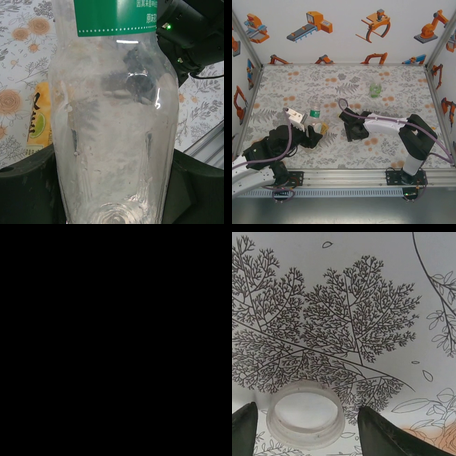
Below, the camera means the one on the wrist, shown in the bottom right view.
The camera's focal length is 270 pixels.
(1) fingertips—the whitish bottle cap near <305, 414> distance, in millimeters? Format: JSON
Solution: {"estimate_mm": 7}
